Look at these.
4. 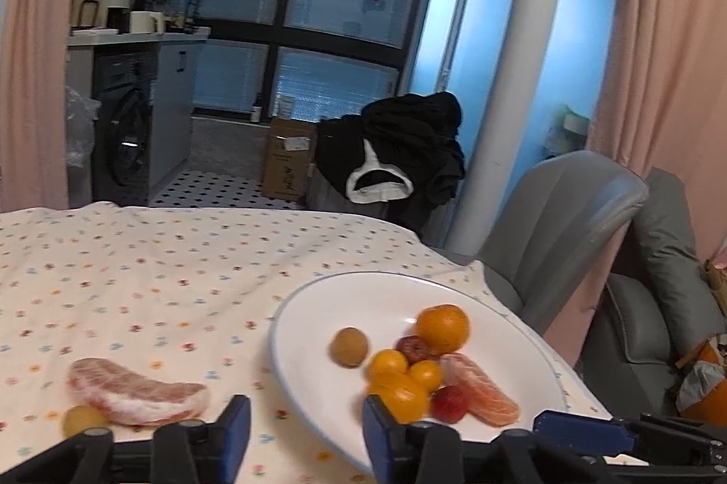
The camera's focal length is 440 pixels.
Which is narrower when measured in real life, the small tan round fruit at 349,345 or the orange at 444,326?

small tan round fruit

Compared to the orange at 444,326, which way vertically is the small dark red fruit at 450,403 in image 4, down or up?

down

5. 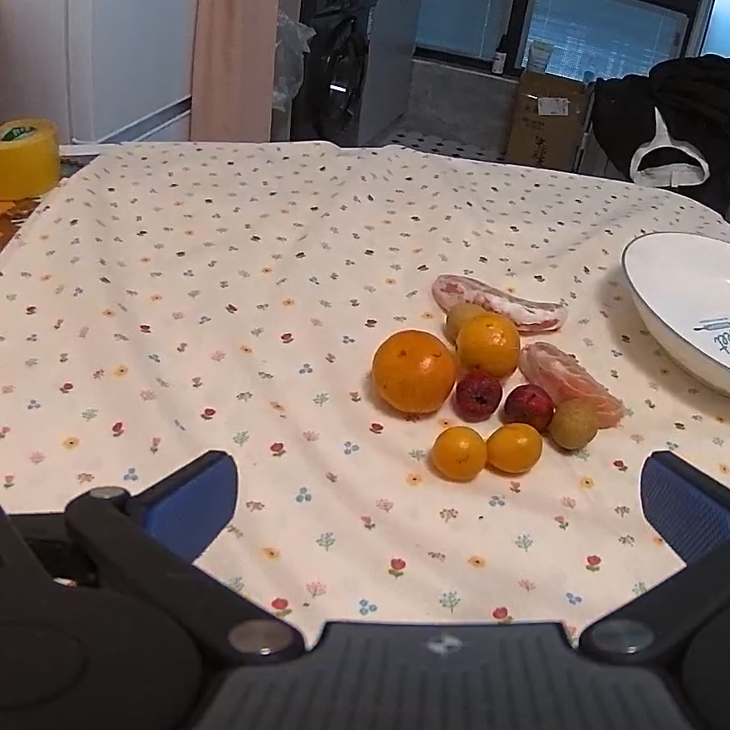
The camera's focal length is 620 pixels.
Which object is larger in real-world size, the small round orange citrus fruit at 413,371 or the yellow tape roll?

yellow tape roll

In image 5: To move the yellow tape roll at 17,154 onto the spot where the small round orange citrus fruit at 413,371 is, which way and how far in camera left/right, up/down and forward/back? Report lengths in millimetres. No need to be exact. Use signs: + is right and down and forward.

[343, 161, -114]

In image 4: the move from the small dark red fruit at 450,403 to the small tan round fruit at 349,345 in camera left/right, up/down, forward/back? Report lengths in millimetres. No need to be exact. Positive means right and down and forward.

[-63, -35, 30]

